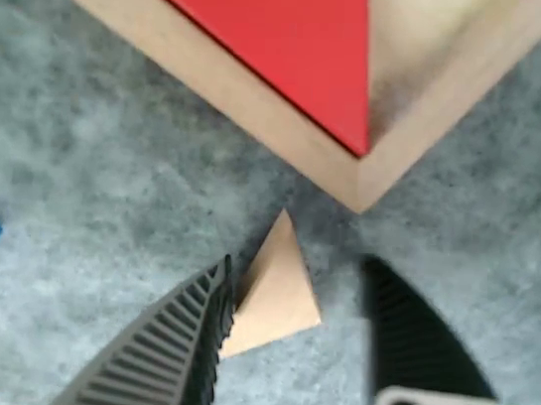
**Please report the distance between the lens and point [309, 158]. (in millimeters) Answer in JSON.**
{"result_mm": 104}

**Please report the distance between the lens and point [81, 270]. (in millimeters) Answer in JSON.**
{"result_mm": 125}

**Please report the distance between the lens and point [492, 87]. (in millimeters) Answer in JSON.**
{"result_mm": 109}

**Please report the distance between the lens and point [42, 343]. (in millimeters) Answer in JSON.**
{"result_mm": 135}

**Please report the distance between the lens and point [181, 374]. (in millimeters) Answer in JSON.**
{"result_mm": 85}

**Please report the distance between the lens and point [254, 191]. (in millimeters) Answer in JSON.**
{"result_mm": 117}

